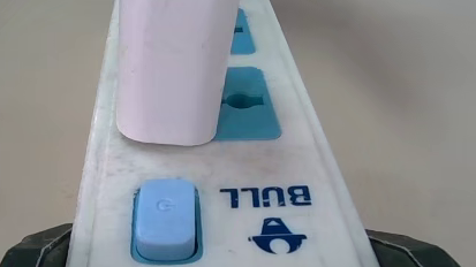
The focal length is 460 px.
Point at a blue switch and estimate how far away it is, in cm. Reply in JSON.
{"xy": [163, 221], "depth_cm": 7.9}
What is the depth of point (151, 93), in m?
0.09
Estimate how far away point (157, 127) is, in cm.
9.4
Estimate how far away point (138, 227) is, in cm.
7.9
